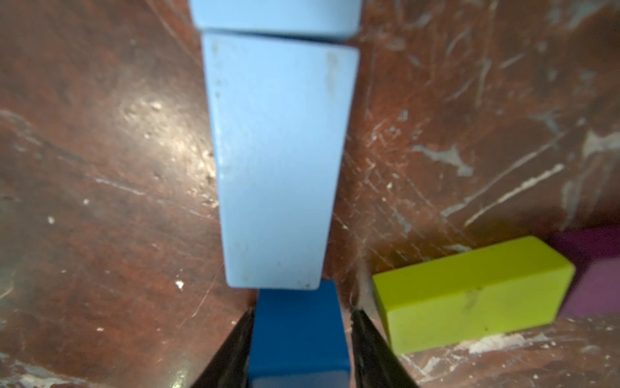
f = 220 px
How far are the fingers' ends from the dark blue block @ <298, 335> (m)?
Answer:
about 0.029 m
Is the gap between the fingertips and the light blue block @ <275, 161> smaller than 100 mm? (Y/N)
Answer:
Y
